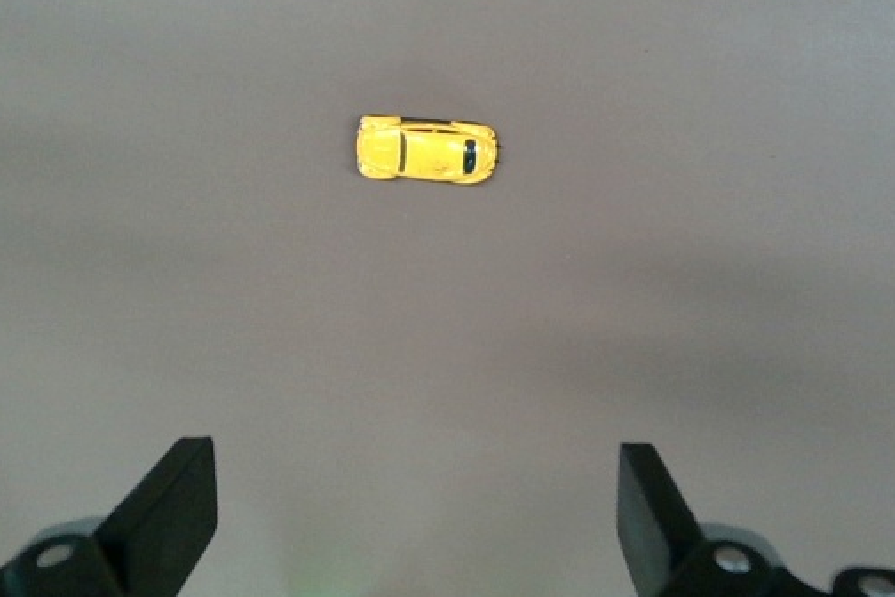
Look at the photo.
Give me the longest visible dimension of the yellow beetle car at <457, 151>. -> 4.1 inches
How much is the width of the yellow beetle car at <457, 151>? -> 1.7 inches
